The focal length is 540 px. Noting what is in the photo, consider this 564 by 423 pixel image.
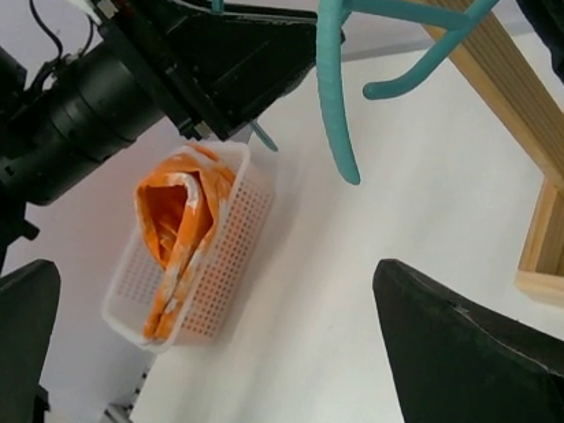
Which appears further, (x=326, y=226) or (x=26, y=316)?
(x=326, y=226)

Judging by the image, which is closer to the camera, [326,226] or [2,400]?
[2,400]

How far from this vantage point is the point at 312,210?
82.3cm

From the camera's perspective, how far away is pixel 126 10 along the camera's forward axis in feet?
0.818

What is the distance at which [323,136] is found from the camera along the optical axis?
0.877 metres

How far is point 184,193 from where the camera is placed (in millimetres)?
767

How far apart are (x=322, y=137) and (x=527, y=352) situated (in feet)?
2.632

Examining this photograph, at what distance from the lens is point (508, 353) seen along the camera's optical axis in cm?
8.8

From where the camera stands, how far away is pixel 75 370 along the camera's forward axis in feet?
3.097

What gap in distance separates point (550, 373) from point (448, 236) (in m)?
0.587

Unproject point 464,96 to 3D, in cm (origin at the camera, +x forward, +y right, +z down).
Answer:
(71.5, 23.5, -14.9)

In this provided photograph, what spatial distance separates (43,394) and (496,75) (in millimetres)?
520

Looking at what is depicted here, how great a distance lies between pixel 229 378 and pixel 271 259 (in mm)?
189

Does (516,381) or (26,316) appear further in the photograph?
(26,316)

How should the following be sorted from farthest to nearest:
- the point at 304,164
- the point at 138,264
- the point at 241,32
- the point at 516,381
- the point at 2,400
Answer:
the point at 138,264 → the point at 304,164 → the point at 241,32 → the point at 2,400 → the point at 516,381

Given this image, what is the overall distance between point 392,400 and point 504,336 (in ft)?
1.808

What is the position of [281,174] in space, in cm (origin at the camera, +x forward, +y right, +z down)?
(91.2, -0.2, -6.3)

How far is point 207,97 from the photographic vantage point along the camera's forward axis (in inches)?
10.58

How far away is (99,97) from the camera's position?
27.6 centimetres

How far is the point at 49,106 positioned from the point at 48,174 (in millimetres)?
40

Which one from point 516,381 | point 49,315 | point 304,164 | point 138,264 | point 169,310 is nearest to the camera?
point 516,381

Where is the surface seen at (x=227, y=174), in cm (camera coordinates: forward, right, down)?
(83.7, -8.6, -5.8)

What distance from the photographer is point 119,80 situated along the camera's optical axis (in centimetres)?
27.3
